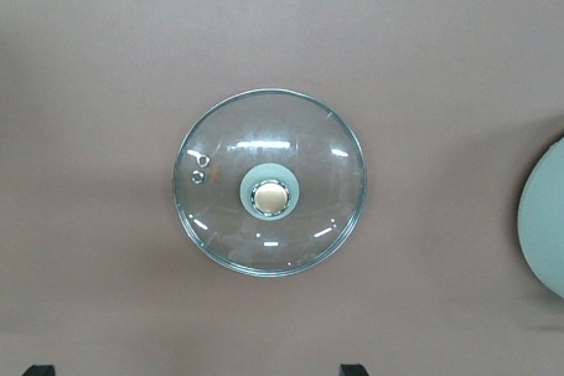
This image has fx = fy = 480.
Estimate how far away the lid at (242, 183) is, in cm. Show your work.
Real span ≈ 23.6 cm
Endpoints: (174, 183), (365, 183)
Apparent span = 365 − 174 = 191 px
Depth = focal length × real span ÷ apparent span = 480 × 23.6 ÷ 191 = 59.3 cm
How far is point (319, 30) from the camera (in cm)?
55.1
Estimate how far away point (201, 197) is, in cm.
60.2
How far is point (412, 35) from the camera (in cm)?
55.0
